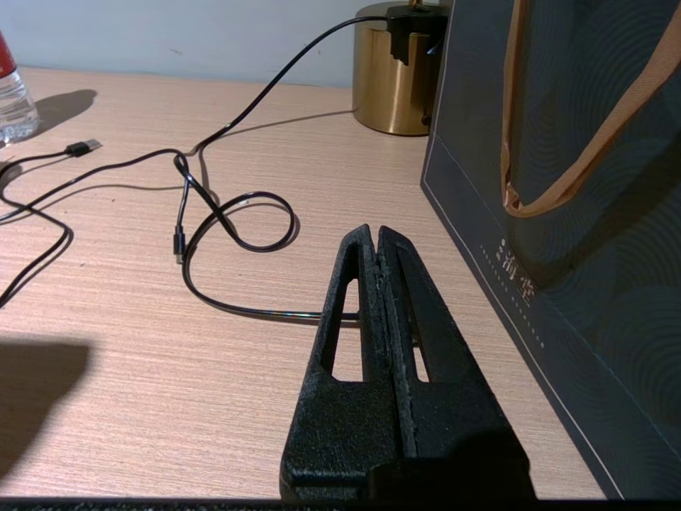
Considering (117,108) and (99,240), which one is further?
(117,108)

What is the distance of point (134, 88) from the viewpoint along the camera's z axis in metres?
0.56

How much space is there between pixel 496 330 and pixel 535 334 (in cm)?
3.5

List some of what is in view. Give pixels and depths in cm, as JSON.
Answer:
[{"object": "dark paper bag", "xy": [625, 213], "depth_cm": 19.3}]

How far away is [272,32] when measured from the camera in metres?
0.55

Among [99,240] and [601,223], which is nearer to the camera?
[601,223]

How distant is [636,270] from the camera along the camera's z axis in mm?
191

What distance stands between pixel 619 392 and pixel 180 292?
0.877 feet

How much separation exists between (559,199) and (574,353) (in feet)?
0.30

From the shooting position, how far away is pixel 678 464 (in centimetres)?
18.4

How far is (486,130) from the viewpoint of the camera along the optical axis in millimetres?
294

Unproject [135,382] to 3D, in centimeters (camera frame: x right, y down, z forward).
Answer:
(-11.9, 7.4, 26.5)

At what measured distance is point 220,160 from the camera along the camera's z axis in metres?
0.45

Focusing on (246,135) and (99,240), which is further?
(246,135)

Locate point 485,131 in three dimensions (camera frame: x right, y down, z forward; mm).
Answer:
(94, -80, 296)

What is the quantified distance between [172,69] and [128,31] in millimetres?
66

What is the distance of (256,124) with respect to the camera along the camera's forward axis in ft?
1.66

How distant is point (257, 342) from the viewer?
11.43 inches
